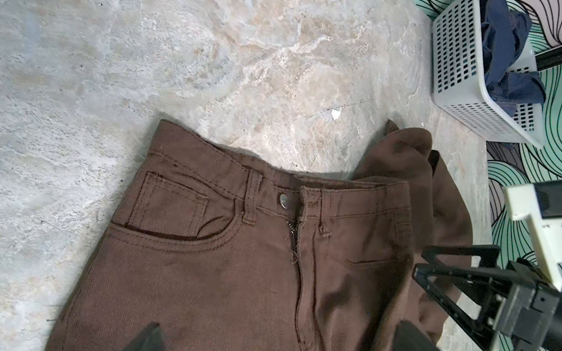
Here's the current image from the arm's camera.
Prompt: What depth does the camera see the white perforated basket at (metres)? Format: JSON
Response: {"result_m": 0.536}

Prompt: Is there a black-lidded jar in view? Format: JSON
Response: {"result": false}

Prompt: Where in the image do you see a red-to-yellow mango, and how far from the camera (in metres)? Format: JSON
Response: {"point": null, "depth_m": null}

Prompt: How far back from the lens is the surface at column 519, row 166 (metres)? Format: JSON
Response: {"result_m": 0.738}

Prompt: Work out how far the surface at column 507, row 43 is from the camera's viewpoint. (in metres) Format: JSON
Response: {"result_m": 0.611}

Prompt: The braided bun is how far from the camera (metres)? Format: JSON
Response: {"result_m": null}

